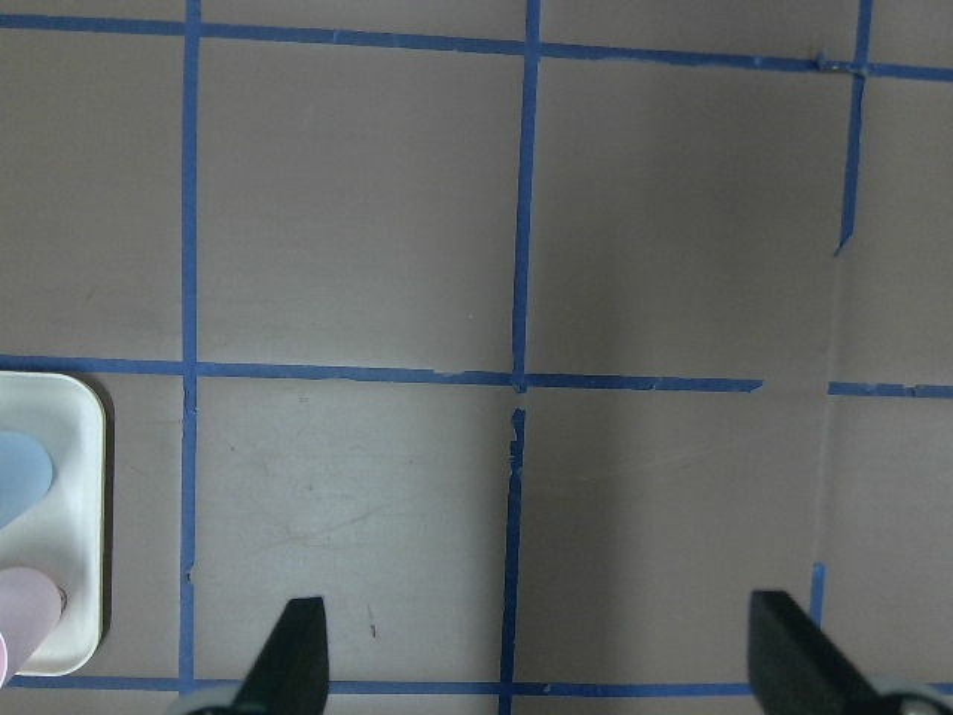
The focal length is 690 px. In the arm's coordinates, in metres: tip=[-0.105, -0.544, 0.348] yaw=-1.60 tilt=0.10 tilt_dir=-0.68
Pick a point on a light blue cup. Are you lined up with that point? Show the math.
Light blue cup: at (24, 461)
Going straight down, the gripper lands at: (472, 422)
Offset right in the image ≈ -0.305 m
Offset up in the image ≈ -0.015 m
Image right, in the arm's axes = (cos(yaw), sin(yaw)) = (cos(-1.60), sin(-1.60)) = (-0.029, -1.000)
Image up, in the arm's axes = (-sin(yaw), cos(yaw)) = (1.000, -0.029)
Move = offset right · image right + offset up · image up = -0.305 · (-0.029, -1.000) + (-0.015) · (1.000, -0.029) = (-0.006, 0.305) m
New position = tip + move = (-0.105, -0.544) + (-0.006, 0.305) = (-0.111, -0.239) m
Length of the move = √((-0.006)² + 0.305²) = 0.305 m
Lined up (within 0.02 m)? 0.305 ≥ 0.02, so no
